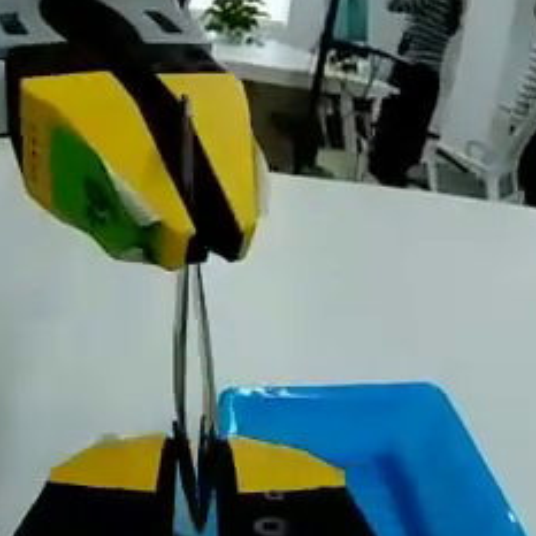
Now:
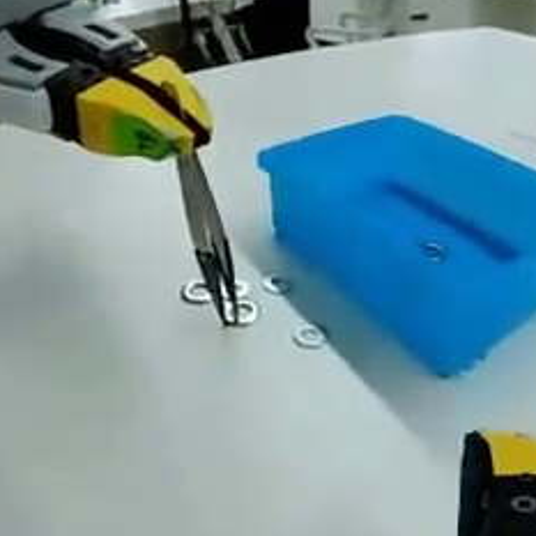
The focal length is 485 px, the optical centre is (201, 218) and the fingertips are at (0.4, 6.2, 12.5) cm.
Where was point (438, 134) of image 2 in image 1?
[461, 434]
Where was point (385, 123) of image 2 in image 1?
[413, 389]
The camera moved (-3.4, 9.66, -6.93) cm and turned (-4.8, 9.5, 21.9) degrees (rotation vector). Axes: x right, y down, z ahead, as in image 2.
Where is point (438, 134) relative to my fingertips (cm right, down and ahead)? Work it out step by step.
In image 1: (461, 434)
Lens distortion: too large to triangulate
Depth by eye ≈ 28.8 cm
Right of the camera ≈ 15.5 cm
Down from the camera ≈ -5.5 cm
Offset = (right, down, depth) - fingertips = (15.5, -5.5, 28.8) - (0.4, 6.2, 12.5) = (15.1, -11.7, 16.3) cm
Between the fingers? no
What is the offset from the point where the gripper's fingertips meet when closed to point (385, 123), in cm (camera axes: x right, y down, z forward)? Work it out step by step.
In image 1: (413, 389)
Lens distortion: too large to triangulate
Depth by eye ≈ 31.6 cm
Right of the camera ≈ 12.8 cm
Down from the camera ≈ -6.6 cm
Offset = (right, down, depth) - fingertips = (12.8, -6.6, 31.6) - (0.4, 6.2, 12.5) = (12.4, -12.8, 19.1) cm
Between the fingers? no
